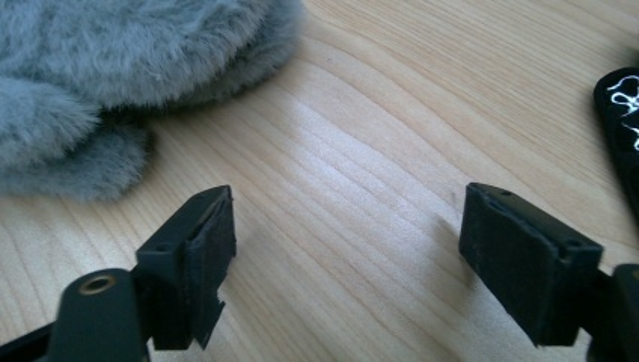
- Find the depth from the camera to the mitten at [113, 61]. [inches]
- That's 3.7 inches.
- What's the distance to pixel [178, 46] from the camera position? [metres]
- That's 0.097 metres.
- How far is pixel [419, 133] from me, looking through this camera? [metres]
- About 0.124 metres from the camera.
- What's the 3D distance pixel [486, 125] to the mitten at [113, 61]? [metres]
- Estimated: 0.128 metres.
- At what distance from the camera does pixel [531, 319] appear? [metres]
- It's roughly 0.066 metres from the lens.
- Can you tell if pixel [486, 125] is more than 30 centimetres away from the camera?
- nope
